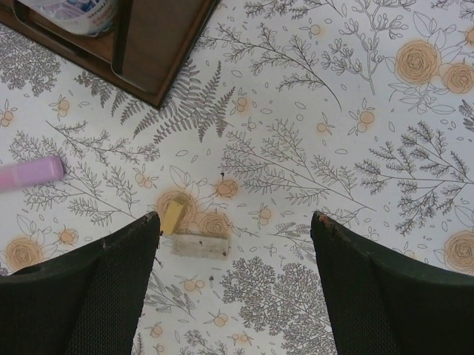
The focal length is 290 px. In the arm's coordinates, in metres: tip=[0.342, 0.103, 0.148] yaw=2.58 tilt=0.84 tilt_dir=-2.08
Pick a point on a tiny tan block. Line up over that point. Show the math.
Tiny tan block: pixel (176, 207)
Going straight down, the gripper lands at: (245, 195)
Gap right in the image ≈ -0.062 m
Gap up in the image ≈ -0.010 m
Image right, in the arm's axes = (cos(yaw), sin(yaw)) = (cos(2.58), sin(2.58)) = (-0.846, 0.533)
Image up, in the arm's axes = (-sin(yaw), cos(yaw)) = (-0.533, -0.846)
Move = gap right × image right + gap up × image up = -0.062 × (-0.846, 0.533) + (-0.010) × (-0.533, -0.846) = (0.058, -0.025) m
Target = tip + move = (0.342, 0.103) + (0.058, -0.025) = (0.400, 0.078) m
Length of the move = √(0.058² + (-0.025)²) = 0.063 m
Lined up before moving (within 0.02 m)? 0.063 ≥ 0.02, so no
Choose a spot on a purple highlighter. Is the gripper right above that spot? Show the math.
Purple highlighter: pixel (41, 170)
Going straight down, the gripper lands at: (245, 195)
Gap right in the image ≈ -0.195 m
Gap up in the image ≈ 0.024 m
Image right, in the arm's axes = (cos(yaw), sin(yaw)) = (cos(2.58), sin(2.58)) = (-0.846, 0.533)
Image up, in the arm's axes = (-sin(yaw), cos(yaw)) = (-0.533, -0.846)
Move = gap right × image right + gap up × image up = -0.195 × (-0.846, 0.533) + 0.024 × (-0.533, -0.846) = (0.152, -0.124) m
Target = tip + move = (0.342, 0.103) + (0.152, -0.124) = (0.494, -0.021) m
Length of the move = √(0.152² + (-0.124)²) = 0.196 m
Lined up (within 0.02 m)? 0.196 ≥ 0.02, so no
